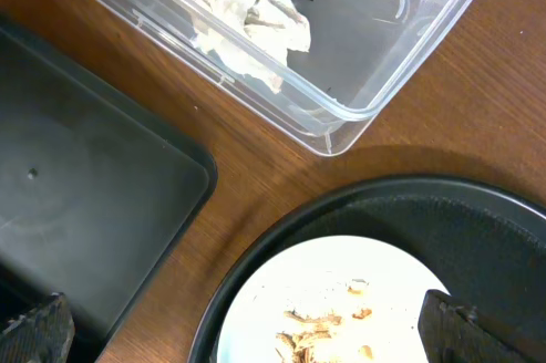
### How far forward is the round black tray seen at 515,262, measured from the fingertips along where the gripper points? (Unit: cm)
16.1

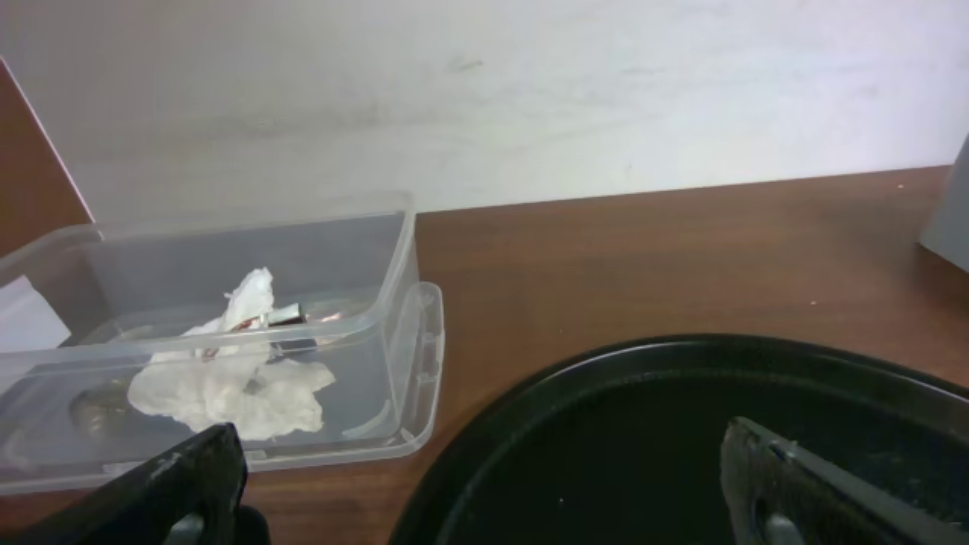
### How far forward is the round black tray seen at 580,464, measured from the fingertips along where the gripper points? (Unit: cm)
13.4

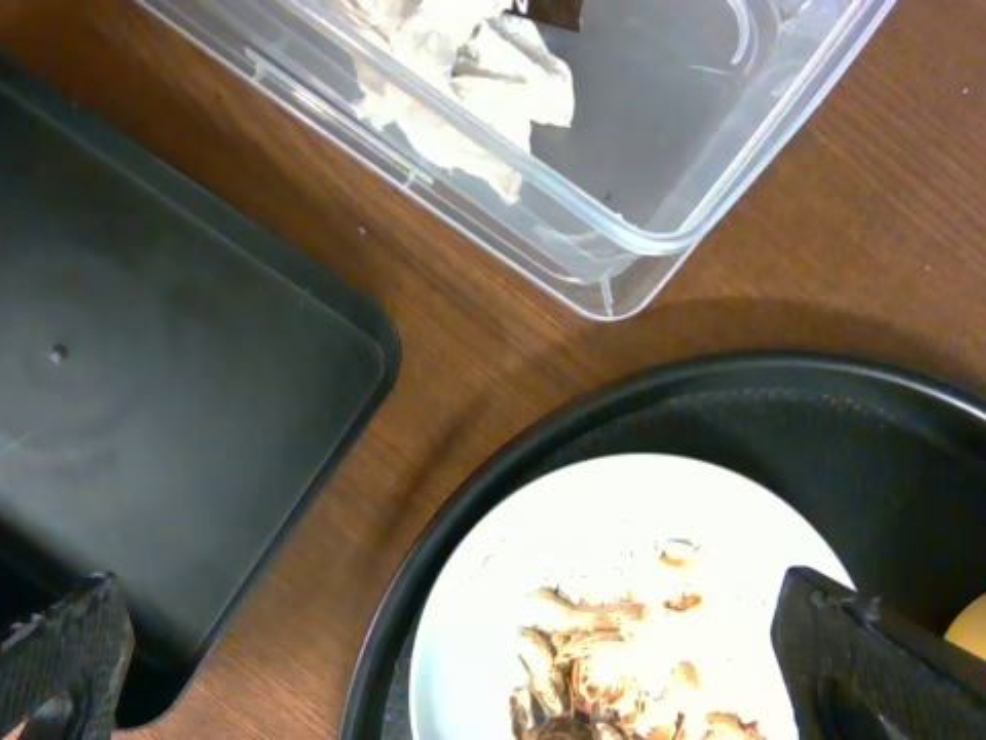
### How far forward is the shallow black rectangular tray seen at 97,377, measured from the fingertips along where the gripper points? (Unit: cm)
19.1

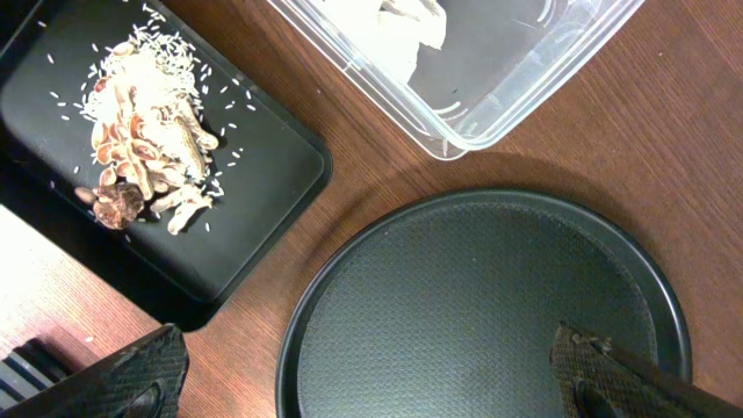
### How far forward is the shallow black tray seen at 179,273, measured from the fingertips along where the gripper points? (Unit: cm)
19.3

